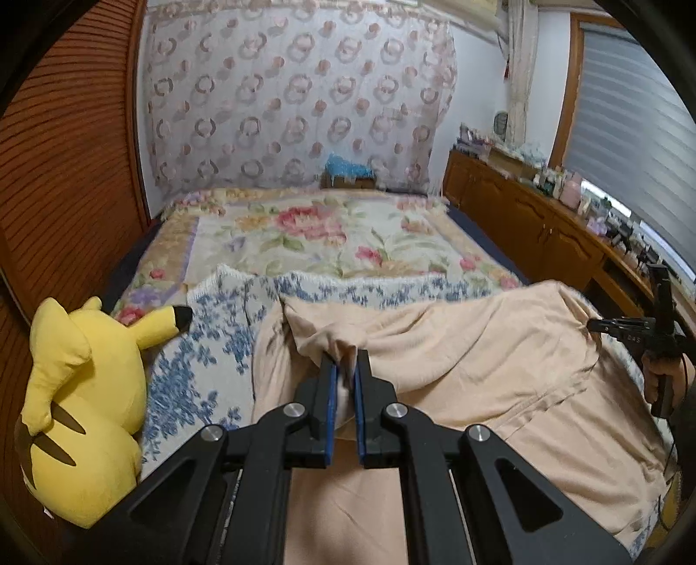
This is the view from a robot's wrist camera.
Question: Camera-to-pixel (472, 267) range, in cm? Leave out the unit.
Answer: 90.7

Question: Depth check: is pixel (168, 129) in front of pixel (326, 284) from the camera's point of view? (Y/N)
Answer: N

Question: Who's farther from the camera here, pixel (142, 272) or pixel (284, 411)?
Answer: pixel (142, 272)

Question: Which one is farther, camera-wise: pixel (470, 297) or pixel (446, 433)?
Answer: pixel (470, 297)

